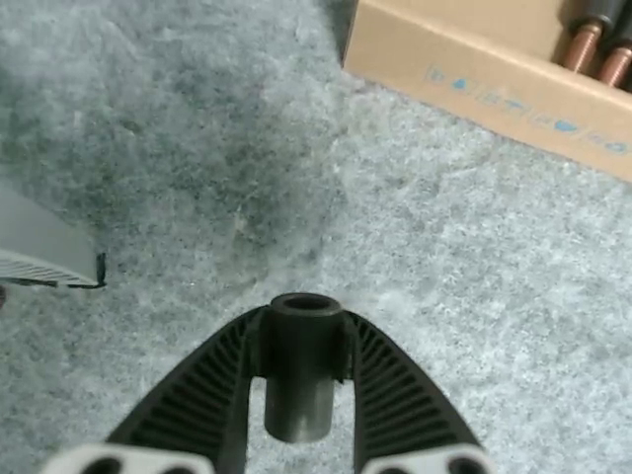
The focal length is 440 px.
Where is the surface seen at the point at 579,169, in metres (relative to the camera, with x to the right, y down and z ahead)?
(0.112, -0.030, 0.200)

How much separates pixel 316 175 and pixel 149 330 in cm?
9.1

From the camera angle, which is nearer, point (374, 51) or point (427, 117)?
point (374, 51)

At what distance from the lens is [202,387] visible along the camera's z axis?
0.09 meters

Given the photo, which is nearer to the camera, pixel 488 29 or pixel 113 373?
pixel 113 373

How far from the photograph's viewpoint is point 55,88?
0.18 metres

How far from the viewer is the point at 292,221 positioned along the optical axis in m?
0.18

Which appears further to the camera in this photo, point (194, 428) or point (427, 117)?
point (427, 117)

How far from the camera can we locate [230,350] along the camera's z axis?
10.7cm

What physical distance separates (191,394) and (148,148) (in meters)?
0.12

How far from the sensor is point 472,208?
0.19m

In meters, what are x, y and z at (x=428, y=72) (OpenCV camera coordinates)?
(0.038, -0.063, 0.171)

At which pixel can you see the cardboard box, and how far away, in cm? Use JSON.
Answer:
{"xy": [474, 78], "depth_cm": 16.5}

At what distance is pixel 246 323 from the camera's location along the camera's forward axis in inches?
4.72

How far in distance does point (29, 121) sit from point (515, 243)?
8.17 inches

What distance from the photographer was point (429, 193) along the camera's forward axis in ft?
0.63

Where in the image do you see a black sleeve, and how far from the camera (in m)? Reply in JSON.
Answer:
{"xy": [298, 380], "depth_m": 0.115}

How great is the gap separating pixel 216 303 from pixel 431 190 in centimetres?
10.1

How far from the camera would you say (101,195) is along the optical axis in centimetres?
18.0
